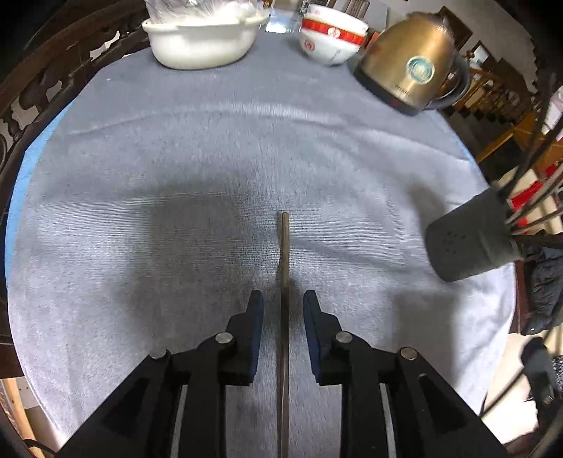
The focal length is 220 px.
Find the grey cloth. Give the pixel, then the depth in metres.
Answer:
(176, 159), 0.161 metres

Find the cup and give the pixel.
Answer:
(471, 240)

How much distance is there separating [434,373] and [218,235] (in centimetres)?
14.6

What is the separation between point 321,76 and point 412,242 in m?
0.29

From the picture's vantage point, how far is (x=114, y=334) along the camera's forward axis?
0.11 metres

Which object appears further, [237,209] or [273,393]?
[237,209]

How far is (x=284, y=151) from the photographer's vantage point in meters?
0.19

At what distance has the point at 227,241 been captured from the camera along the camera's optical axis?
149 millimetres

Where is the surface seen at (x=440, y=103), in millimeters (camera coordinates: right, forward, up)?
(339, 291, 294)

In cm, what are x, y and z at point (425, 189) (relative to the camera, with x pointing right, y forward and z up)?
(19.3, 23.5, 7.0)

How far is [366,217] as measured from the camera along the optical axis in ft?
0.61

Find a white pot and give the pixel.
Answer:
(200, 46)

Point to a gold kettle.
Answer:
(411, 67)

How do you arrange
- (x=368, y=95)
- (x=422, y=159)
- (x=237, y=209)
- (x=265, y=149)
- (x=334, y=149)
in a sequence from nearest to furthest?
(x=237, y=209)
(x=265, y=149)
(x=334, y=149)
(x=422, y=159)
(x=368, y=95)

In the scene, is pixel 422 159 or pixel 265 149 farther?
pixel 422 159

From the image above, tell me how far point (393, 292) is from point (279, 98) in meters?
0.25

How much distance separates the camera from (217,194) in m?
0.16

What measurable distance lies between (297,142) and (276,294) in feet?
0.48

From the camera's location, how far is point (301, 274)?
15.4 centimetres

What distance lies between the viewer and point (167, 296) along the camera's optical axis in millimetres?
126

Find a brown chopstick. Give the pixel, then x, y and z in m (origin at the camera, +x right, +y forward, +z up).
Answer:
[284,254], at (0.002, 0.154, -0.009)

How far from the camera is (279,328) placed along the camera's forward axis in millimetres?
137
